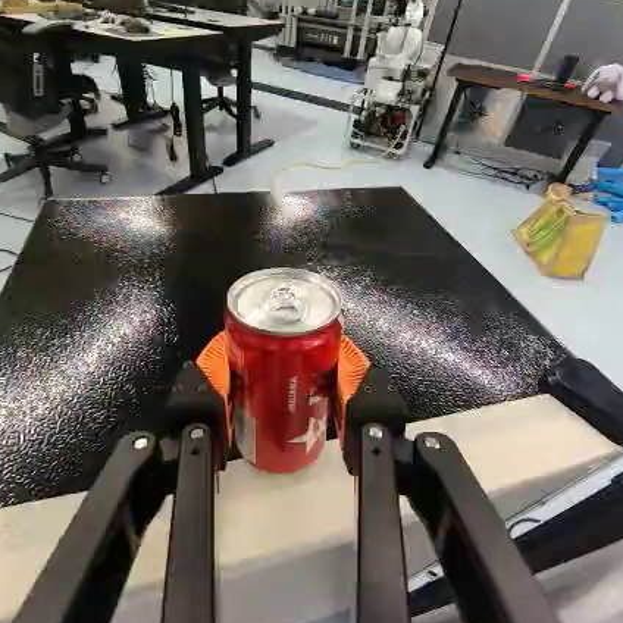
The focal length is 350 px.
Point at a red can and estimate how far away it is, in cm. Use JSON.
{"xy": [285, 312], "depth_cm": 16.4}
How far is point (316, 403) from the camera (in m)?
0.179
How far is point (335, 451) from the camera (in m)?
0.219
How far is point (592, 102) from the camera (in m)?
2.084
